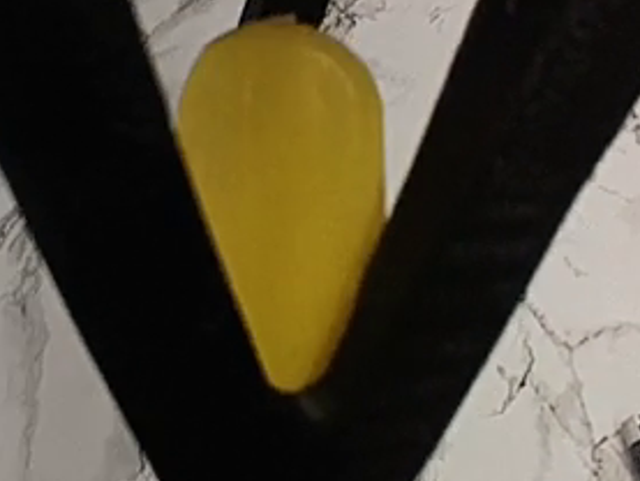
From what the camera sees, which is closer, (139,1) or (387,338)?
(387,338)

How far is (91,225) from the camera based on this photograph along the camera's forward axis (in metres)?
0.046

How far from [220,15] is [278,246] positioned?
0.450 m

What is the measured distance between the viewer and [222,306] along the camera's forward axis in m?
0.051

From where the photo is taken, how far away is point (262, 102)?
6.5 cm

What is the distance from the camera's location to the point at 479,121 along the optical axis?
5.3 centimetres

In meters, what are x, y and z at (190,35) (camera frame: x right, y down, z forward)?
(-0.082, -0.131, 0.482)

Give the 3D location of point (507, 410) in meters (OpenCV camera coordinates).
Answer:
(0.071, 0.064, 0.284)

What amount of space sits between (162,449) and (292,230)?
2.1 centimetres

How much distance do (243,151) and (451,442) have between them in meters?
0.239

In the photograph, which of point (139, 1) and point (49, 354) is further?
point (139, 1)

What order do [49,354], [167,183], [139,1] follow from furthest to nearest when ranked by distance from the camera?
[139,1] → [49,354] → [167,183]

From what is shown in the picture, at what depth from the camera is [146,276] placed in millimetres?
49

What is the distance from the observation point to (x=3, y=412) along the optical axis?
1.155 feet

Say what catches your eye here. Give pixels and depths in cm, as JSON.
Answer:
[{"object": "yellow screwdriver handle", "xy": [280, 195], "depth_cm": 6.5}]

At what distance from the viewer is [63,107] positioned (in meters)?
0.042

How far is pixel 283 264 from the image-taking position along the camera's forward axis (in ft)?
0.215
